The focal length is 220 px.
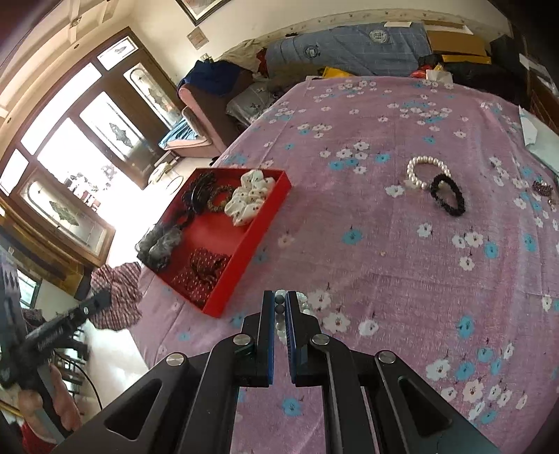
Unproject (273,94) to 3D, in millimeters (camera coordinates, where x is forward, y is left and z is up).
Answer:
(1488, 25, 1220)

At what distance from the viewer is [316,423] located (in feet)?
0.506

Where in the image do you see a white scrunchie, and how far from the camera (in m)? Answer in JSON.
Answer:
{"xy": [250, 196], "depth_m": 0.324}

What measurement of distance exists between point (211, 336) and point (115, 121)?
3625 mm

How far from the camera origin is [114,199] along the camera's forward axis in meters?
2.833

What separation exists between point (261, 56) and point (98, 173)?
2.953 meters

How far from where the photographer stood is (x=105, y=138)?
7.191 feet

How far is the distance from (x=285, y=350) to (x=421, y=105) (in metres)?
0.530

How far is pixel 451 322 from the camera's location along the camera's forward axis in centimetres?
14.9

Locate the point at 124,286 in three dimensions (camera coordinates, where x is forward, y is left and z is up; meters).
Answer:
(0.186, 0.162, -0.049)

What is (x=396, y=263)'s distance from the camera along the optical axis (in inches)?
8.26

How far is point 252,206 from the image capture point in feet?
0.997

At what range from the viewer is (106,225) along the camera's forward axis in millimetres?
2584

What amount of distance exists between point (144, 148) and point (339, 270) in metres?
3.688

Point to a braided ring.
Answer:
[218,199]

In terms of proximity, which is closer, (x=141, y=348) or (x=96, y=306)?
(x=96, y=306)

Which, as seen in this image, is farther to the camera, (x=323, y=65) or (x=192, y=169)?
(x=192, y=169)

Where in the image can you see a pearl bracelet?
(424, 169)

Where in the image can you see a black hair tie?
(449, 194)

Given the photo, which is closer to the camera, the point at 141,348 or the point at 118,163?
the point at 141,348

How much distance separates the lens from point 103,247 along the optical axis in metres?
2.461
